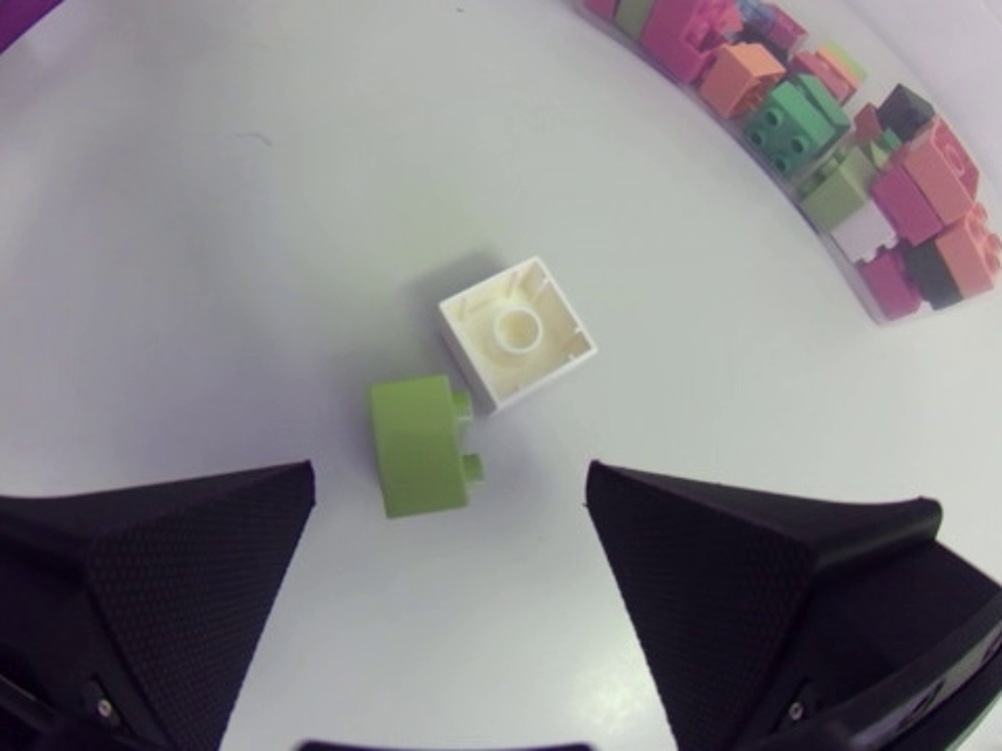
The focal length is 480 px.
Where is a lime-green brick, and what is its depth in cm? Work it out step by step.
Location: (418, 407)
Edge pixels: (416, 380), (436, 510)
Apparent size = sqrt((436 - 416)^2 + (510 - 380)^2) = 132 px
True size ≈ 3.0 cm
Distance = focal length * true size / apparent size = 480 * 3.0 / 132 = 10.9 cm
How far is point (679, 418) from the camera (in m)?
0.142
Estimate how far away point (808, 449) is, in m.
0.141
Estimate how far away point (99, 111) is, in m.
0.170
